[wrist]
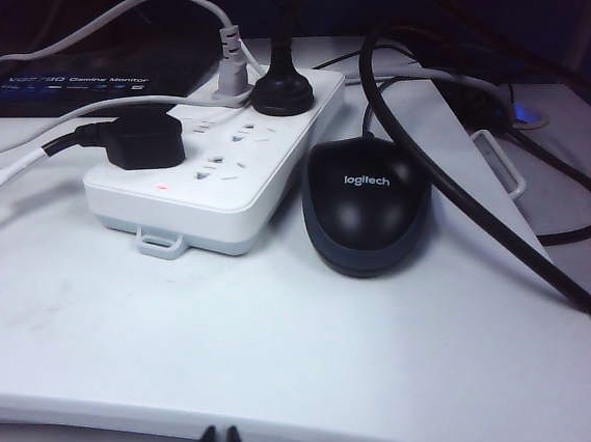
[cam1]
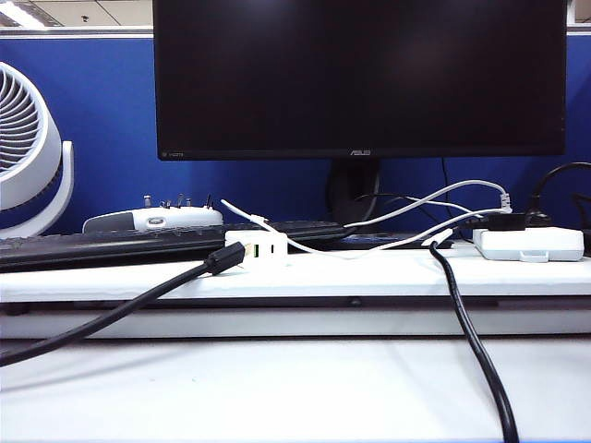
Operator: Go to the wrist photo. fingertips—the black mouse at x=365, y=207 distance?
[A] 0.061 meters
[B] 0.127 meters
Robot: B
